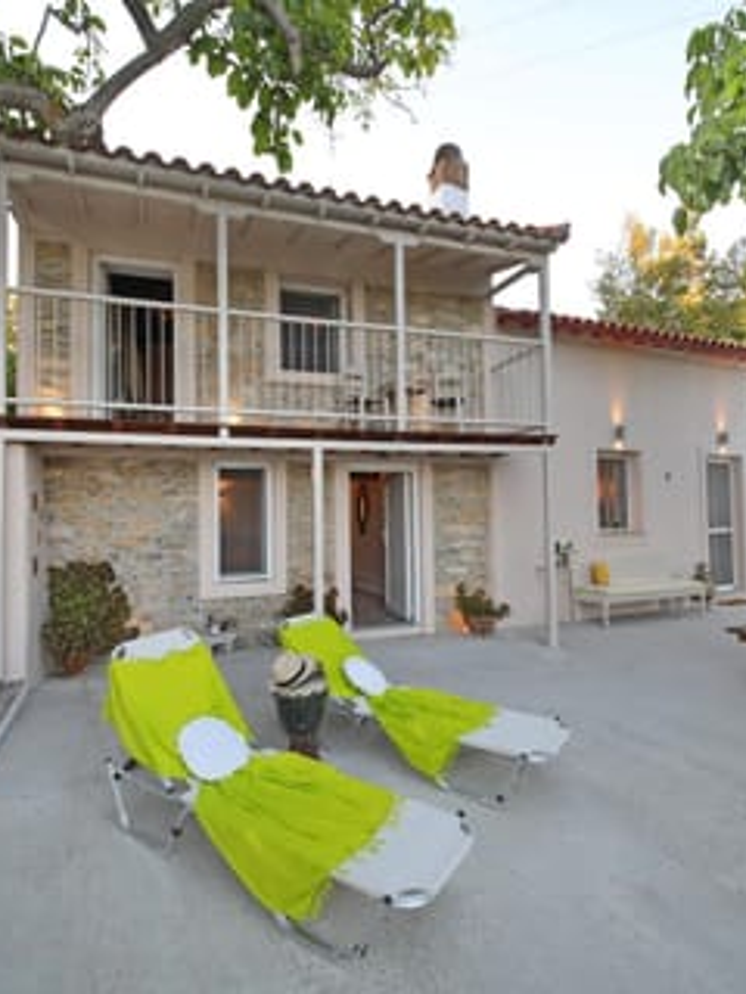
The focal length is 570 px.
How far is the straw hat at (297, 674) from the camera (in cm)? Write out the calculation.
Edges: (271, 671), (323, 672)
Actual size: about 31.4 cm
Size in pixels = sqrt((323 - 271)^2 + (672 - 671)^2) = 52 px
Distance = focal length * actual size / size in pixels = 570 * 31.4 / 52 = 344.2 cm
